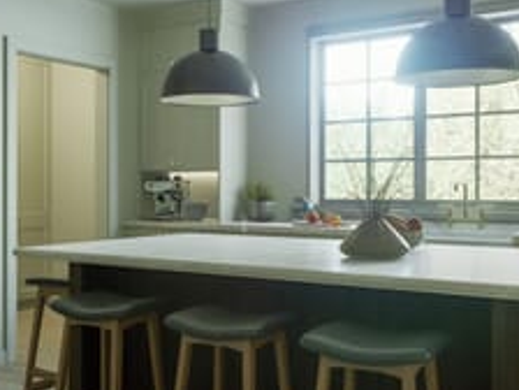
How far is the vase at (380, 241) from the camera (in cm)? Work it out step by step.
Opposite edges: (339, 248), (411, 247)
True span ≈ 27.3 cm
Span in the image = √((411 - 339)² + (248 - 247)²) = 72 px
Focal length ≈ 730 px
Depth = focal length × true span / span in the image = 730 × 27.3 / 72 = 276.8 cm
